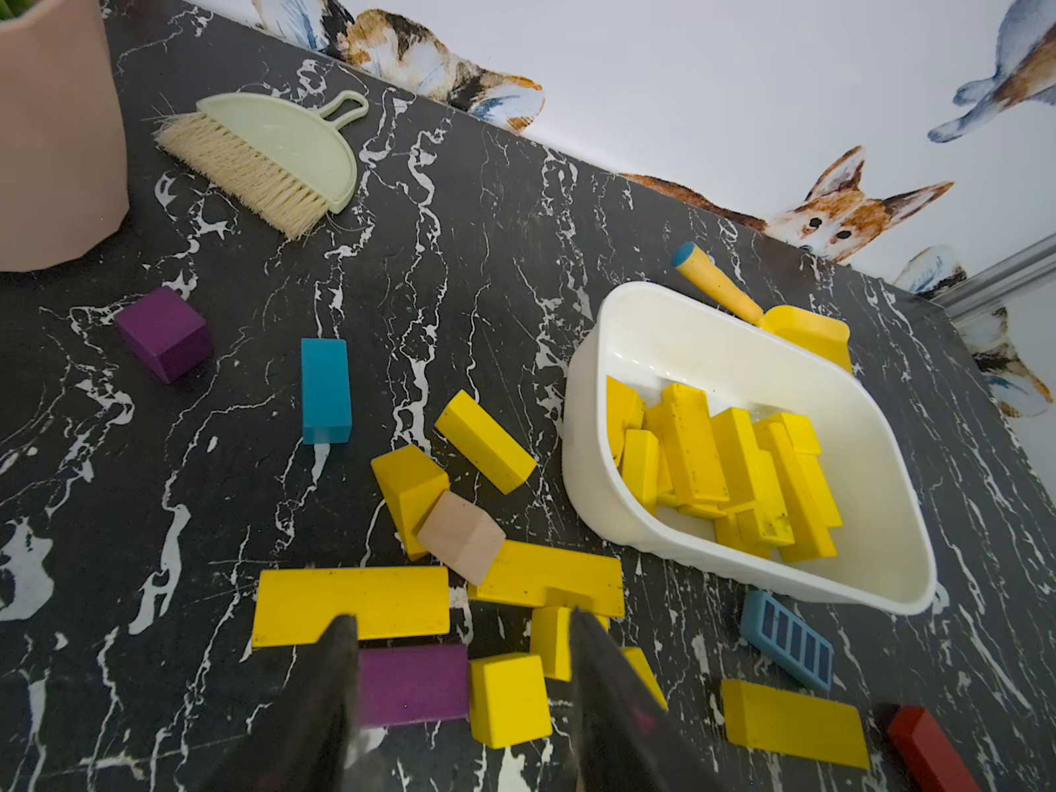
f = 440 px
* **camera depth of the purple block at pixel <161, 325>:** 22.0 cm
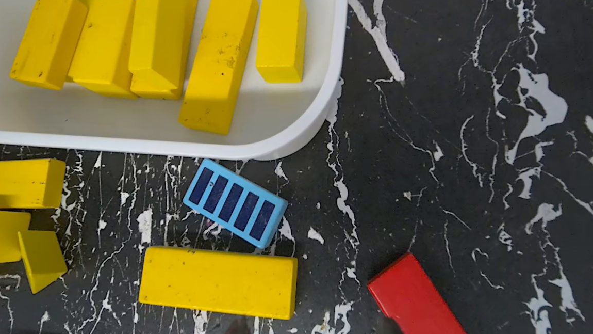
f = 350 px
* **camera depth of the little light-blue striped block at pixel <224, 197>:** 20.8 cm
